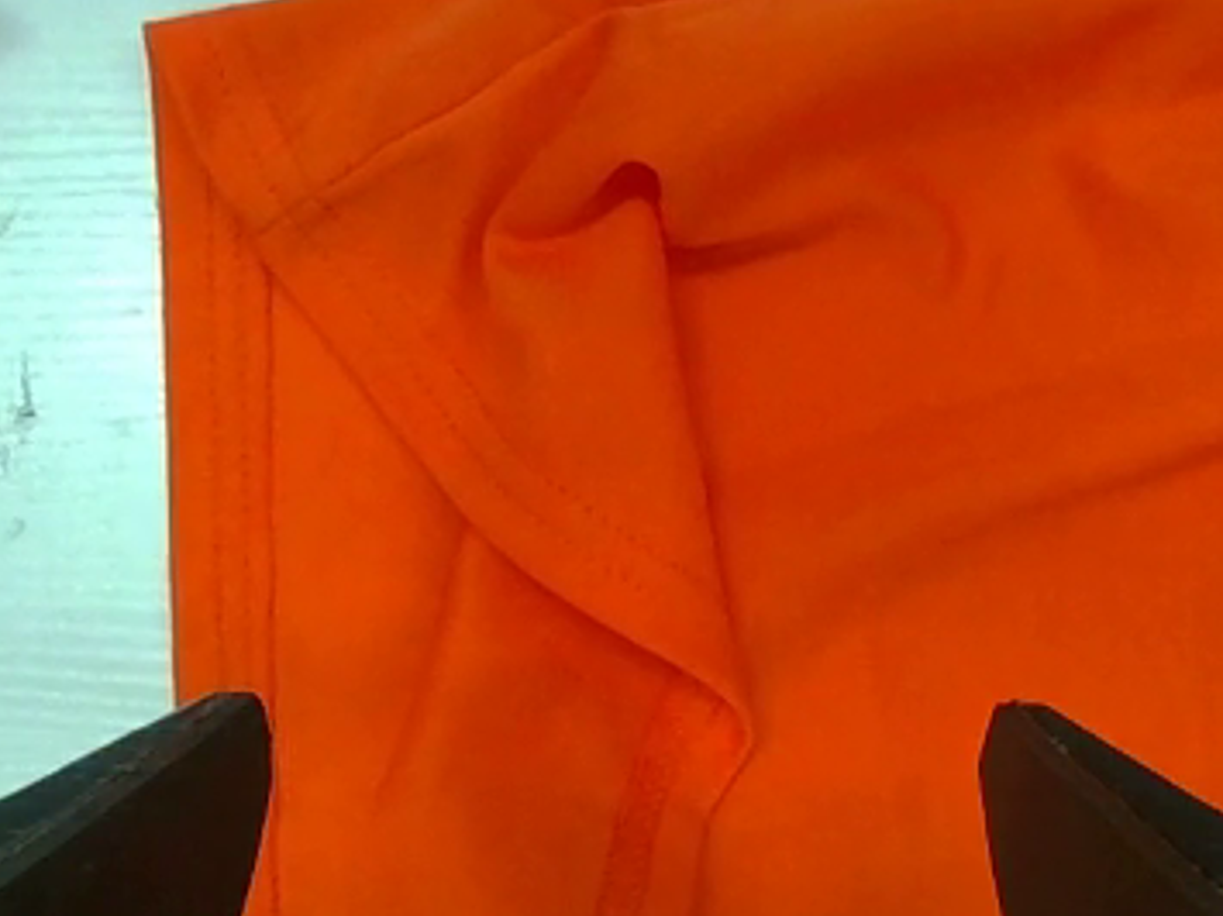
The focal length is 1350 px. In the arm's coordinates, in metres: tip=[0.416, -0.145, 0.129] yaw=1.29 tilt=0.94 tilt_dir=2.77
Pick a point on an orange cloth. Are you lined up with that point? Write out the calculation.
Orange cloth: at (738, 356)
Where the gripper would land if lowered vertically: (567, 698)
Error right in the picture ≈ 0.032 m
Error up in the picture ≈ 0.065 m
Picture right, in the arm's axes = (cos(yaw), sin(yaw)) = (cos(1.29), sin(1.29)) = (0.277, 0.961)
Picture up, in the arm's axes = (-sin(yaw), cos(yaw)) = (-0.961, 0.277)
Move = error right × picture right + error up × picture up = 0.032 × (0.277, 0.961) + 0.065 × (-0.961, 0.277) = (-0.054, 0.049) m
Goal = tip + move = (0.416, -0.145) + (-0.054, 0.049) = (0.362, -0.096) m
Distance to move = √((-0.054)² + 0.049²) = 0.073 m
Lined up (within 0.02 m)? 0.073 ≥ 0.02, so no
